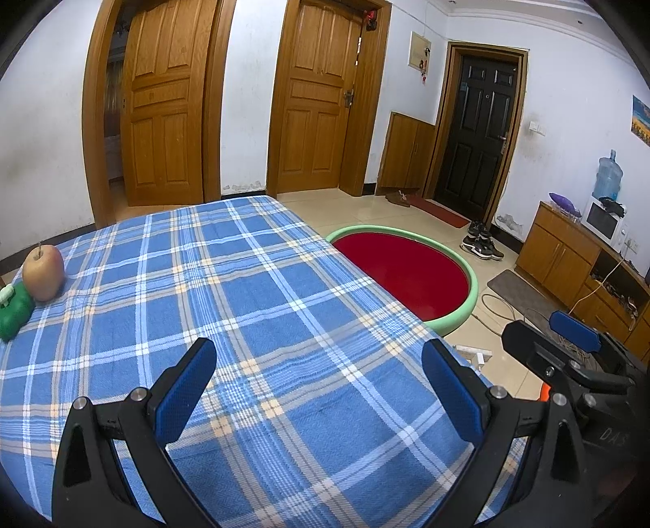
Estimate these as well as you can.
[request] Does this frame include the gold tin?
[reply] No
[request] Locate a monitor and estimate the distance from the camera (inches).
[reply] No monitor in view
